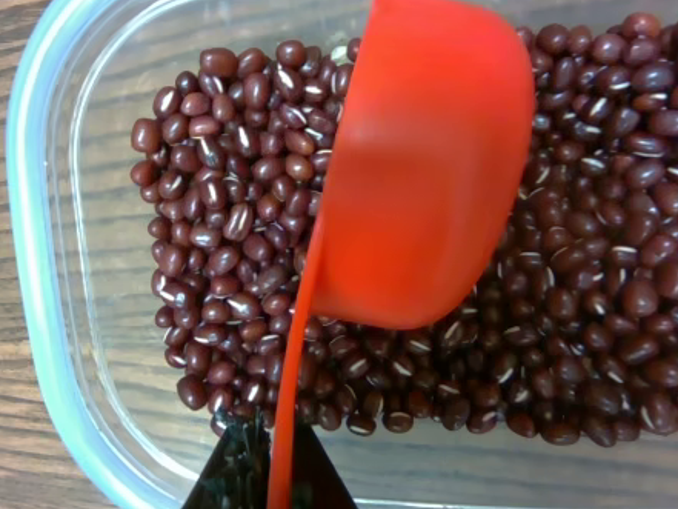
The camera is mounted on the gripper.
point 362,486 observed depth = 16.6 centimeters
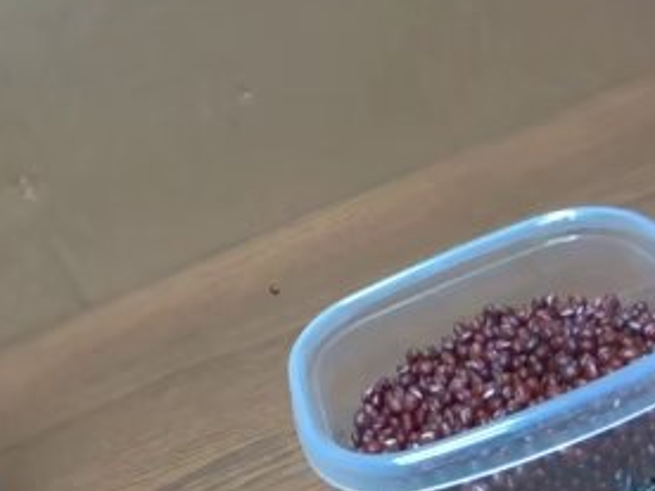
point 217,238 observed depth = 63.2 centimeters
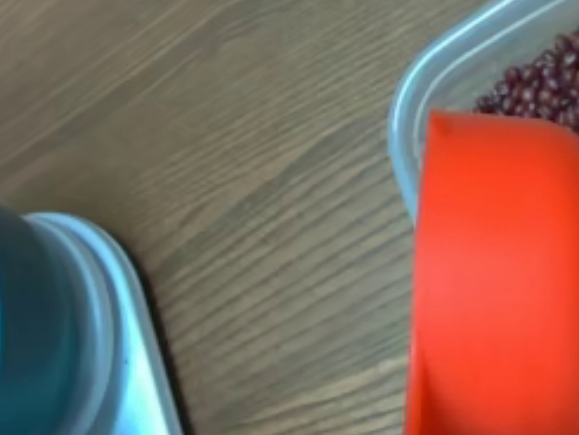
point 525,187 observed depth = 9.8 centimeters
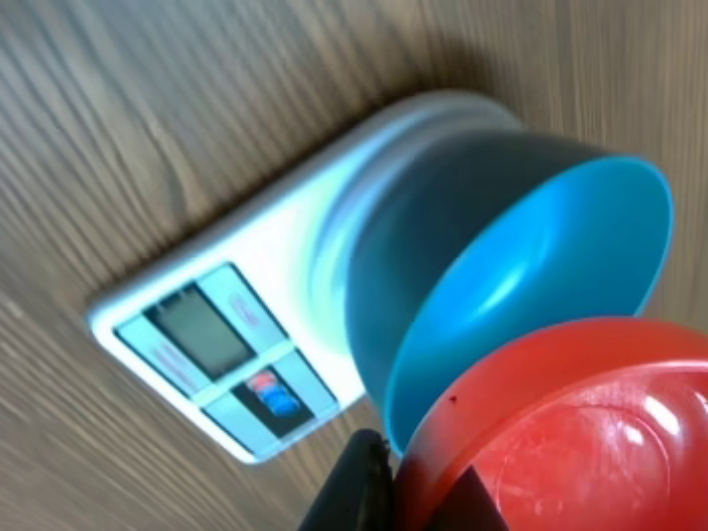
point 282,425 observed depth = 36.6 centimeters
